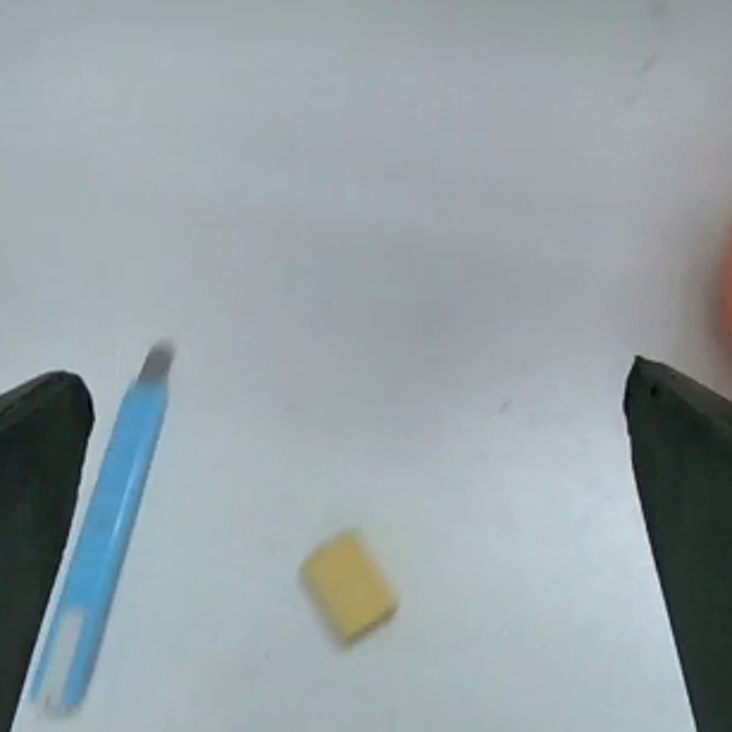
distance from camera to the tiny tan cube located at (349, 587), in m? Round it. The depth is 0.34 m.
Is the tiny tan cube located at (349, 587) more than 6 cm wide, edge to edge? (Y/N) N
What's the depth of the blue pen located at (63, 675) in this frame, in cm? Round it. About 34 cm from the camera.
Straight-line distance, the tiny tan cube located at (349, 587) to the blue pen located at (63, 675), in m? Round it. My estimate is 0.11 m.
